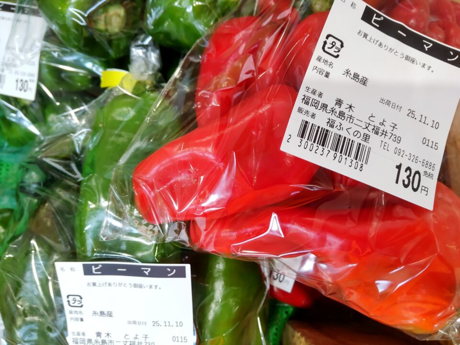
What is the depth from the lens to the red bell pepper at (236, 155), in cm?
13.0
